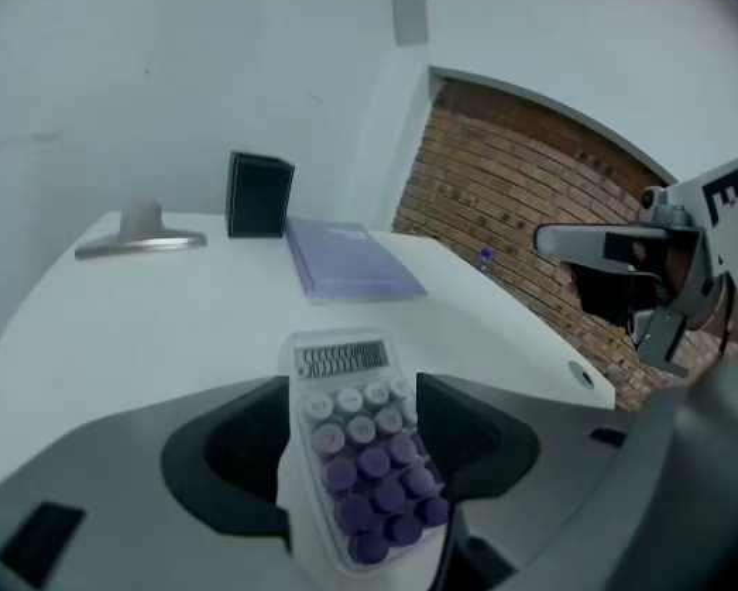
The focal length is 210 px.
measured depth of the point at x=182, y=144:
33 cm
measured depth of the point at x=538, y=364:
30 cm
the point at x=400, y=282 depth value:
34 cm
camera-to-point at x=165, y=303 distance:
17 cm
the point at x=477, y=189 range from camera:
95 cm
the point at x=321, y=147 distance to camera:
70 cm
